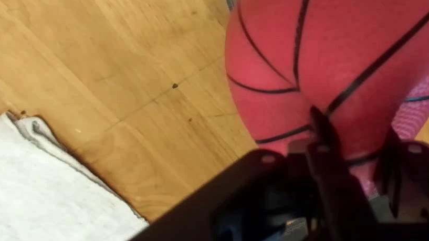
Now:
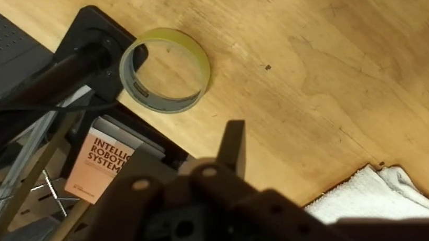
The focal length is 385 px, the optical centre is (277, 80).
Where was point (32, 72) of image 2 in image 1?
out of view
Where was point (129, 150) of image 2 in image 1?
out of view
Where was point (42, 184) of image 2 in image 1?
out of view
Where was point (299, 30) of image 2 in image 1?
out of view
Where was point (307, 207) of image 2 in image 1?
out of view
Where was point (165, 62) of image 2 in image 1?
out of view
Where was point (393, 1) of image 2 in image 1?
out of view
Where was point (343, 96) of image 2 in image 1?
out of view
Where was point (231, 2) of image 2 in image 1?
out of view
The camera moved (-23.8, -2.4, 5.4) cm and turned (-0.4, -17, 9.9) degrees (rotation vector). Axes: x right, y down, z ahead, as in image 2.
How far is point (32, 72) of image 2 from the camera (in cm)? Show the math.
Same point in image 1: out of view, so can't triangulate
Depth ~ 111.0 cm
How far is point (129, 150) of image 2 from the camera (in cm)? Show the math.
Same point in image 1: out of view, so can't triangulate
Depth ~ 91.7 cm
